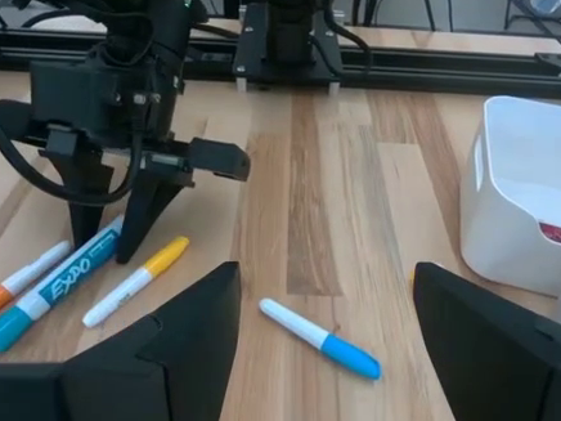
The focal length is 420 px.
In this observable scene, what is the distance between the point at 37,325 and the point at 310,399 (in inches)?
7.05

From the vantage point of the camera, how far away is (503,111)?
34.2 cm

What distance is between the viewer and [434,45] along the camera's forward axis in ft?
1.841

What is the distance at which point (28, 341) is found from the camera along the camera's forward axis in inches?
10.34

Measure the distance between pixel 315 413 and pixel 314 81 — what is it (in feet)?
1.147

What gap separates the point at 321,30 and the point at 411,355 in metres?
0.376

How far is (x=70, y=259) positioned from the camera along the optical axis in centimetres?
28.6

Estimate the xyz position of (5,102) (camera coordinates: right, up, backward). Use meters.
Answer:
(-0.190, 0.075, -0.289)

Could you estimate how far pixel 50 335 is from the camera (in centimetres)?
26.6

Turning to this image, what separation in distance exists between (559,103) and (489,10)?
10.121 feet

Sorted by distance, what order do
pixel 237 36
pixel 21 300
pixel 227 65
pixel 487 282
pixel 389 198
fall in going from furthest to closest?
pixel 237 36 → pixel 227 65 → pixel 389 198 → pixel 487 282 → pixel 21 300

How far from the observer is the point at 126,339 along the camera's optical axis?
2.63 inches

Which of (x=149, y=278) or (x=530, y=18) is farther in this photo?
(x=530, y=18)

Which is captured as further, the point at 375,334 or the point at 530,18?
the point at 530,18

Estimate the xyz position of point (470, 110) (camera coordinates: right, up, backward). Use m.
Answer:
(0.217, 0.115, -0.470)

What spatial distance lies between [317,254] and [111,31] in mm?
210

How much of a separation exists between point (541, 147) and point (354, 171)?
6.36 inches

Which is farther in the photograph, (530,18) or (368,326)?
(530,18)

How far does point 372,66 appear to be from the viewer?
50.1 cm

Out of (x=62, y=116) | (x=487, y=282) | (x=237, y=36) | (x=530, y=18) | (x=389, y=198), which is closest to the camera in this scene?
(x=62, y=116)

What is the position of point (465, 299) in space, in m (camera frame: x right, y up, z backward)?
(0.036, -0.017, -0.081)

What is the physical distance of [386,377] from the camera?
255 millimetres

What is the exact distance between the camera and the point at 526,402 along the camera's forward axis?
6.3 cm
